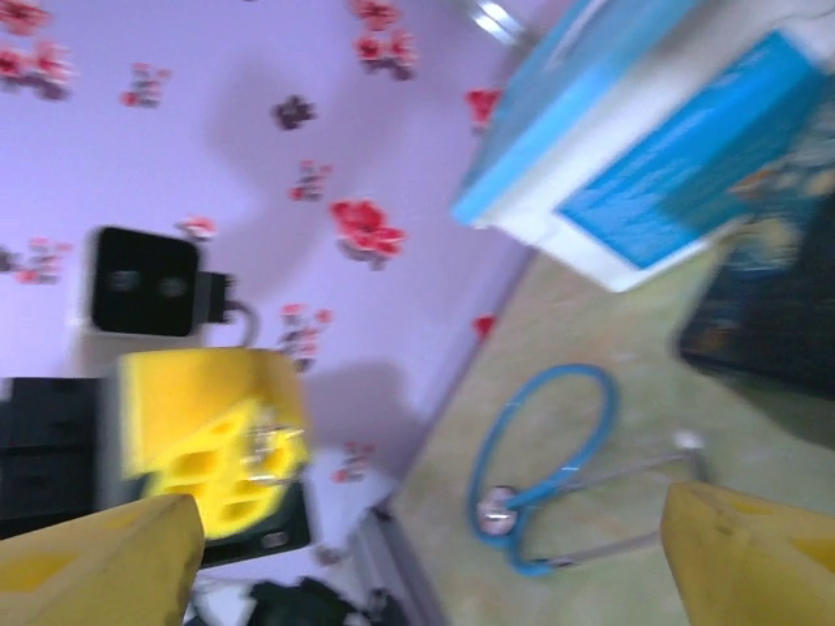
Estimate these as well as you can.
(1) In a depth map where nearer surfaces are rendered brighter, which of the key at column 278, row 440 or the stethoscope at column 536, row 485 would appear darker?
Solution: The stethoscope.
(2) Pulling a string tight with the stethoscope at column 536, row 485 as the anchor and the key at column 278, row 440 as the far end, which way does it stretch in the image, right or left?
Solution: Left.
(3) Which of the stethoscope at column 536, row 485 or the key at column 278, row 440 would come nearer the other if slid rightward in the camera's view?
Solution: The key.
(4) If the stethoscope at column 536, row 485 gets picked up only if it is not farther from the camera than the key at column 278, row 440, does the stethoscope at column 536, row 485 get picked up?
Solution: No.
